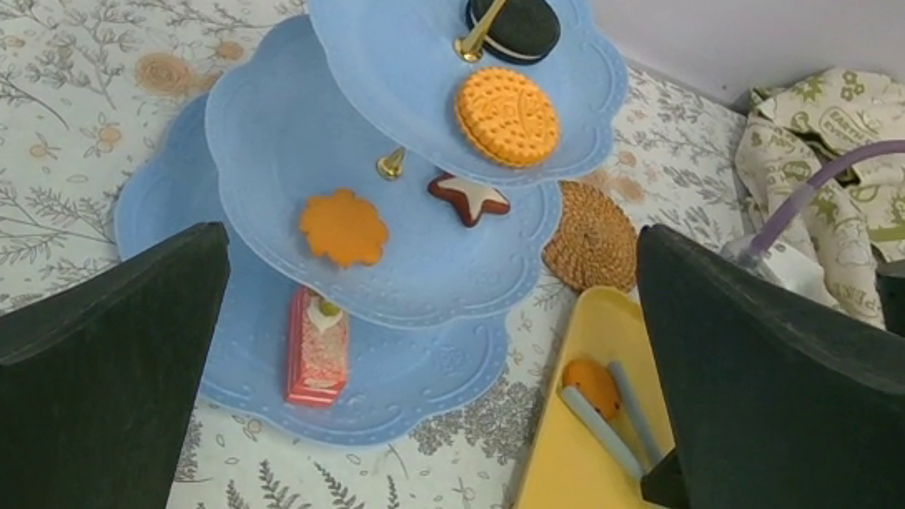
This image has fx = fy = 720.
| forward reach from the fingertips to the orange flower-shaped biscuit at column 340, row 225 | 114 mm. |
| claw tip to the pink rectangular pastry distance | 262 mm. |
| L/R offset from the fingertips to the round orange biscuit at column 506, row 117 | Right: 28 mm. |
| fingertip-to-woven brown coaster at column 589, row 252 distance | 440 mm. |
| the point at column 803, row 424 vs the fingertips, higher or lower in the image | Lower. |
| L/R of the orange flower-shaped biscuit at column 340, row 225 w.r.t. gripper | Left. |
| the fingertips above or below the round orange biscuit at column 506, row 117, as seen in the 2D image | Below. |
